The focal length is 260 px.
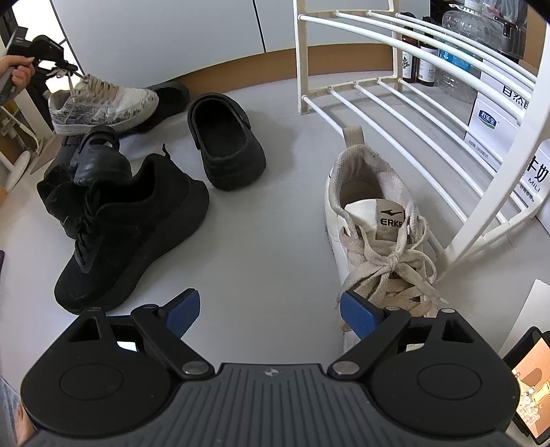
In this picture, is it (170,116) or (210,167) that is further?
(170,116)

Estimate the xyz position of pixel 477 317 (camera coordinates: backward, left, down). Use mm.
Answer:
(-211, -235, 97)

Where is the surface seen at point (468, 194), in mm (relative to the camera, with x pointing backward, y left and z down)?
(-305, -299, -59)

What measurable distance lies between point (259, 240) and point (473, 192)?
0.340 metres

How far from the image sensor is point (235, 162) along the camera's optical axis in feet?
1.151

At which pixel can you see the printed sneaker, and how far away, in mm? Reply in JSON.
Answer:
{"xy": [103, 103], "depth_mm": 436}

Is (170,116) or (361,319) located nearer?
(361,319)

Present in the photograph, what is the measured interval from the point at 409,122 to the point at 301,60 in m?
0.222

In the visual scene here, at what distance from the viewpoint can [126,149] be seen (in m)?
0.555

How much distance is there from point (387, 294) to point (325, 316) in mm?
100

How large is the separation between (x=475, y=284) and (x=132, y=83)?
0.834 meters

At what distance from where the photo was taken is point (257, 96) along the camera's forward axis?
57.1 cm

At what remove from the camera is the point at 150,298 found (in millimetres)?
302

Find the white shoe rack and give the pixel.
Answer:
(406, 86)

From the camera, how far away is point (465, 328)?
65 millimetres

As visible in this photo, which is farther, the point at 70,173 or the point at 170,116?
the point at 170,116

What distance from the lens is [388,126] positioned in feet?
1.390

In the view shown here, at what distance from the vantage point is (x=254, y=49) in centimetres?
51.7

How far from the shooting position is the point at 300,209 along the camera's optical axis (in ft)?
1.123
